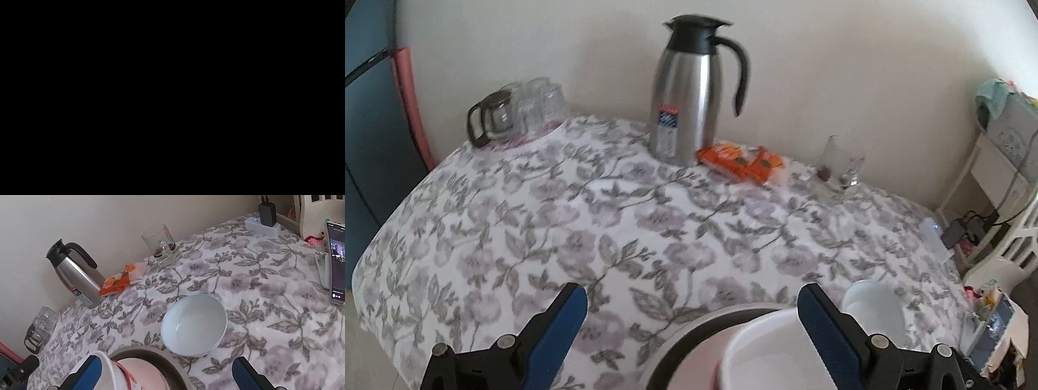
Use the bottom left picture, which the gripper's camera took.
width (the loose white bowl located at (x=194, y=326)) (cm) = 11
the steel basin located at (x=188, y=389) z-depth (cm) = 18
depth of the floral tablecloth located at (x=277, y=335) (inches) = 8
